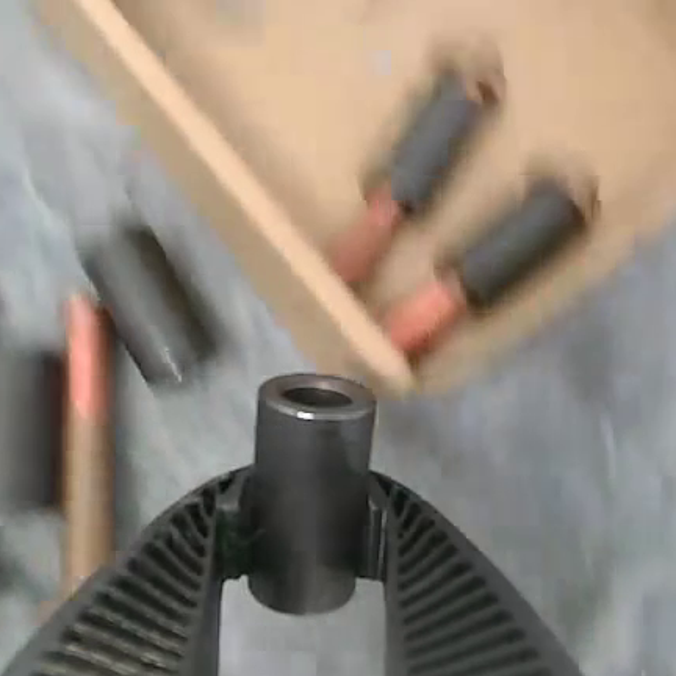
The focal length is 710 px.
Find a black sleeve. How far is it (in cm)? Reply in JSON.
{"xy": [310, 487], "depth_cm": 11.2}
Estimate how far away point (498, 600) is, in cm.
9.4
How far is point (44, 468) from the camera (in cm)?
14.8
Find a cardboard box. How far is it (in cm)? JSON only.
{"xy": [230, 188], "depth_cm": 14.1}
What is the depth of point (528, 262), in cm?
16.7
